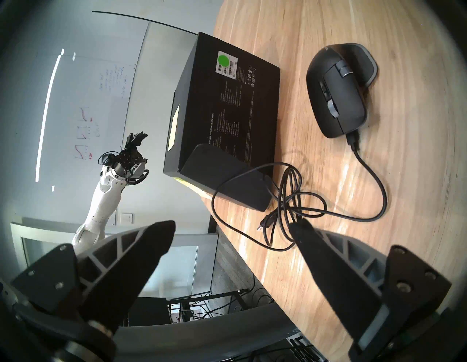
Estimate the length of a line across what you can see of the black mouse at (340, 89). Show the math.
Real size ≈ 6.6 cm
Opposite edges: (308, 95), (369, 84)
Size in pixels = √((369 − 308)² + (95 − 84)²) = 62 px
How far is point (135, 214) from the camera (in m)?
1.945
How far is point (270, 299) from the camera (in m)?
1.287
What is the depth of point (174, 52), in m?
1.872
